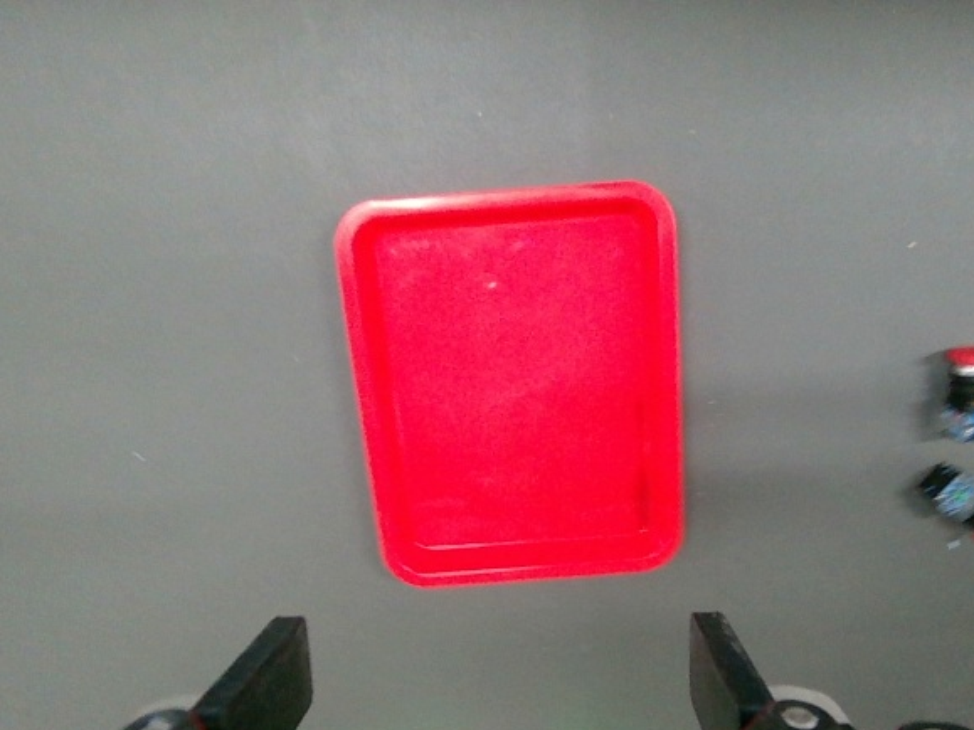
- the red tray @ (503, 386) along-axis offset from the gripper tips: 16.1 in.
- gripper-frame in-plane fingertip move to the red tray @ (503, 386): Left 1.0 in and up 1.9 in.
